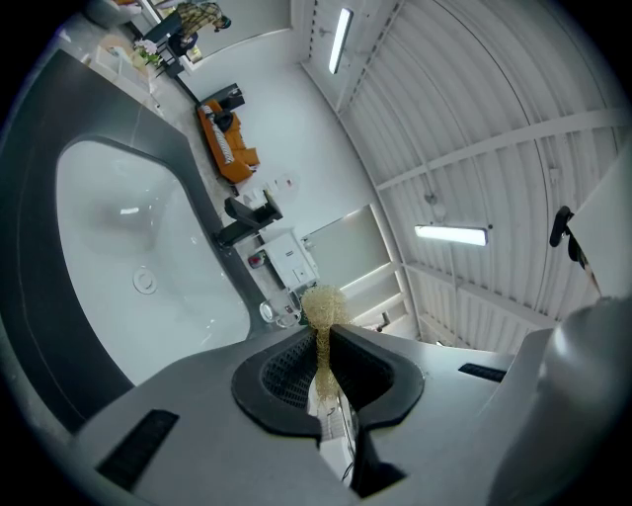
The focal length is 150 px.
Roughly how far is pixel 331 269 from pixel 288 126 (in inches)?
128.63

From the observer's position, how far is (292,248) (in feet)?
8.419

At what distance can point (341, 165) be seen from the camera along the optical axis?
2.925 meters

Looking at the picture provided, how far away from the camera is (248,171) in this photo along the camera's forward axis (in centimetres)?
246.0

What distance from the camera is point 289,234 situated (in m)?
2.518

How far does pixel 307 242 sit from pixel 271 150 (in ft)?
6.752

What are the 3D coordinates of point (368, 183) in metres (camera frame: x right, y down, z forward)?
(1.059, -1.527, 3.090)

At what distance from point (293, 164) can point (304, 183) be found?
1.489 ft

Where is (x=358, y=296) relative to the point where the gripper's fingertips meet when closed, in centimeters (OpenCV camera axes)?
(94.2, 108.9, 352.0)

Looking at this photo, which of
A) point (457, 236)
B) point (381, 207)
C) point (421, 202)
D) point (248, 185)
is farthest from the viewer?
point (381, 207)

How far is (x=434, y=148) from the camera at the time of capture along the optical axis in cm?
141.6

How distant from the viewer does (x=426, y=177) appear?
5.989 feet

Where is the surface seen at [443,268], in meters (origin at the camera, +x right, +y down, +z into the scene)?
(2.279, 0.309, 2.327)

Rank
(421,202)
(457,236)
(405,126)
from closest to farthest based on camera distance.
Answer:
(457,236) → (405,126) → (421,202)

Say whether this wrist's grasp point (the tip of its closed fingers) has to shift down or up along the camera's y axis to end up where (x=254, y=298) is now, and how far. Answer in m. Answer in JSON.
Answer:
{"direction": "down", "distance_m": 0.080}

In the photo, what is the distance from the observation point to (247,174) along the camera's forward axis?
252.5 centimetres

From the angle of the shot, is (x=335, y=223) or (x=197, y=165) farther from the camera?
(x=335, y=223)

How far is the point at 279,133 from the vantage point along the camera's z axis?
101.98 inches

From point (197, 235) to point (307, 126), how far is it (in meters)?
3.517

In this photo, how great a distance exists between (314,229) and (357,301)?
212.1 centimetres

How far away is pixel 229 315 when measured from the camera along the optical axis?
0.268 m

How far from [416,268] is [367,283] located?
1.167 meters

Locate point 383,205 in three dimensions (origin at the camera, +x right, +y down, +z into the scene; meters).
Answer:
(1.332, -0.999, 2.992)

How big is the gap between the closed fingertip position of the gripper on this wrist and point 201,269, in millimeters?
308

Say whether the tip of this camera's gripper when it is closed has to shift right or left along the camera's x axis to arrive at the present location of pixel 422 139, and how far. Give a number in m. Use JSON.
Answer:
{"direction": "right", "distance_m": 1.347}

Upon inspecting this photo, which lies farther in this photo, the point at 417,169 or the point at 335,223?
the point at 335,223

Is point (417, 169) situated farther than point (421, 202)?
No
